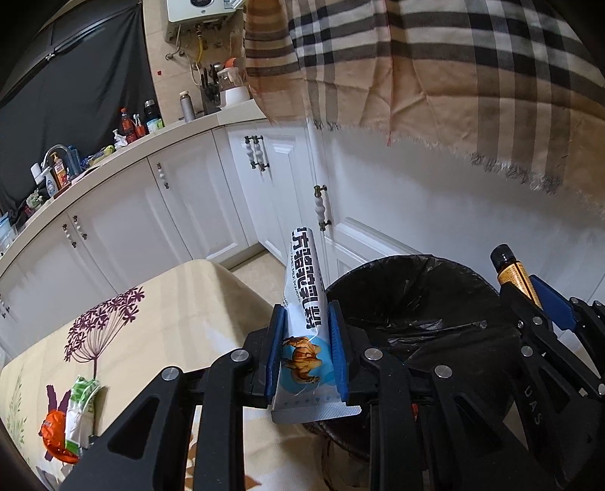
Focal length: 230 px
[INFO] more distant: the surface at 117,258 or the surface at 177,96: surface at 177,96
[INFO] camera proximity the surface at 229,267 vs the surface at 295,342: surface at 295,342
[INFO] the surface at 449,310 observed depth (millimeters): 293
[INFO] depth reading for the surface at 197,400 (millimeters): 60
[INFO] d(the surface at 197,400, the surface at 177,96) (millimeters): 1564
